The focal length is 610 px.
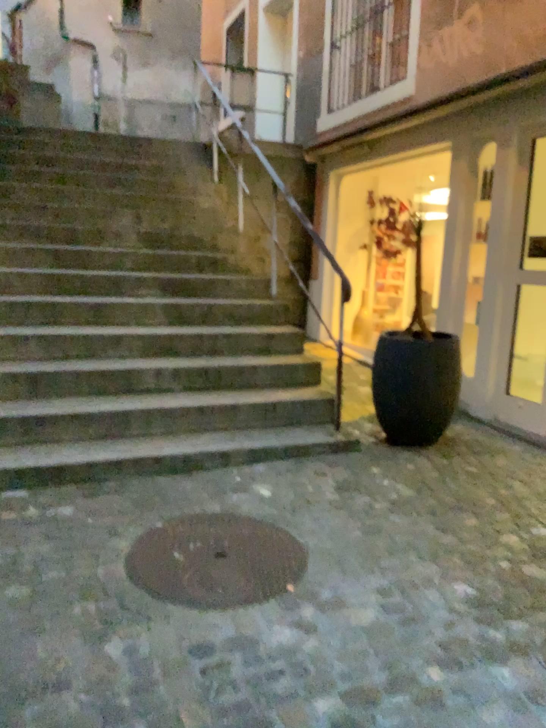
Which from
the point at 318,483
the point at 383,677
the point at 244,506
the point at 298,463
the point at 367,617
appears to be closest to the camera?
the point at 383,677

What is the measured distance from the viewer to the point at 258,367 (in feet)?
13.6

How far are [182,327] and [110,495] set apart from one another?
5.02 feet

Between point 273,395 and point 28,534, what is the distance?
168 centimetres

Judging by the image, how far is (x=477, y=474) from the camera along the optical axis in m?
3.39

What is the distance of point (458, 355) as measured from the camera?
12.4ft

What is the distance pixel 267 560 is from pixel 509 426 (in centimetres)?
237

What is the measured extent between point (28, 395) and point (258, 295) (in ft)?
6.28

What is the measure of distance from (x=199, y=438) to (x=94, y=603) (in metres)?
1.40

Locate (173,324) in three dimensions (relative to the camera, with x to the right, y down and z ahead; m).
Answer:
(-0.68, -0.22, 4.23)

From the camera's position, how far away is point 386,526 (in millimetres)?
2785

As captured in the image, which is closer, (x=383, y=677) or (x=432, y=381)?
(x=383, y=677)

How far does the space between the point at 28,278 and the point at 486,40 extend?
11.7 ft

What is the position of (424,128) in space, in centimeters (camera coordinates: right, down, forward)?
(116, -174, 465)

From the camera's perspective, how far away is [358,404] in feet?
14.6

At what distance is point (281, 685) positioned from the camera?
5.84 ft

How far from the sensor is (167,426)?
355cm

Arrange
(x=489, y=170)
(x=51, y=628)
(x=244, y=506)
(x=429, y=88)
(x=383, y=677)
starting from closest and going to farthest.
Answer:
1. (x=383, y=677)
2. (x=51, y=628)
3. (x=244, y=506)
4. (x=489, y=170)
5. (x=429, y=88)

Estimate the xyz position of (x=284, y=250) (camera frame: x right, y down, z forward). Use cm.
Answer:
(10, -80, 465)

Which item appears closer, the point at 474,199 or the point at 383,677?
the point at 383,677

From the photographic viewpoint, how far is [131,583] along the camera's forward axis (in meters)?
2.27

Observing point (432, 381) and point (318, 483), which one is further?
point (432, 381)

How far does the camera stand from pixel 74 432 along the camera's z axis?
11.0ft
